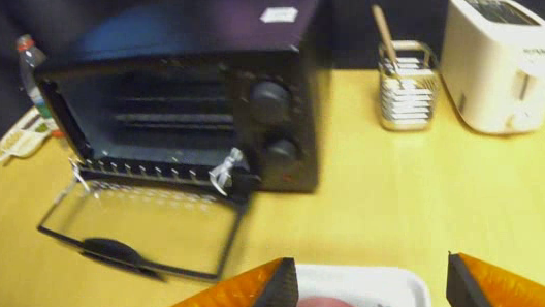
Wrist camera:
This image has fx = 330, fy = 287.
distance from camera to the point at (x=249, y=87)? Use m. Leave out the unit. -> 0.286
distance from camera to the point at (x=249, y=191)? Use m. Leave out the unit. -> 0.368
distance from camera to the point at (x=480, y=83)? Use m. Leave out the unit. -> 0.341
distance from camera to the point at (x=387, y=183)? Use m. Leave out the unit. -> 0.368
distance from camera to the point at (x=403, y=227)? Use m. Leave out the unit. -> 0.319
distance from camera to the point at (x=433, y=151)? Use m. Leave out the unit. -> 0.391
